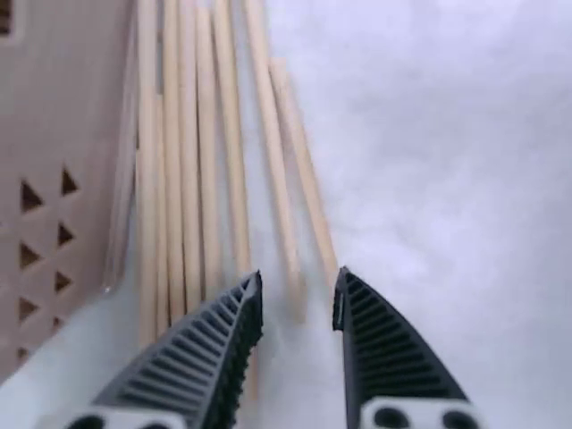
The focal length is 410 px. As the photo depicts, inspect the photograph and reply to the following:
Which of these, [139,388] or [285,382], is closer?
[139,388]

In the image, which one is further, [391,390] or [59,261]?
[59,261]

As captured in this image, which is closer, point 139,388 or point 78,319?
point 139,388

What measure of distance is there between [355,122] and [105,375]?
145mm

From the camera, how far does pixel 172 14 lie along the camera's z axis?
129 millimetres

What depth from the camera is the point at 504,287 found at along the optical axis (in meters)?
0.146

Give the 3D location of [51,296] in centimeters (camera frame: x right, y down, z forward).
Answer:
(-6.6, 2.5, 12.0)

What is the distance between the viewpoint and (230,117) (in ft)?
0.447

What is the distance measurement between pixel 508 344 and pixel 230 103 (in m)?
0.135

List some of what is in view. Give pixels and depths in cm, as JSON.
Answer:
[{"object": "loose wooden chopsticks", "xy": [205, 169], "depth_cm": 14.3}]

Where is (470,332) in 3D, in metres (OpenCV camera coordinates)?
(0.072, 0.046, 0.153)

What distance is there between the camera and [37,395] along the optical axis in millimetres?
179

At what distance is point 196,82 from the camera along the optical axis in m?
0.136

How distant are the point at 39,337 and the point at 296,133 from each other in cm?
9.9

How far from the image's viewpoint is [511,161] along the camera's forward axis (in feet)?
0.429

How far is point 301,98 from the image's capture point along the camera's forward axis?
0.130 metres

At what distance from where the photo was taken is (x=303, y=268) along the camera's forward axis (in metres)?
0.150
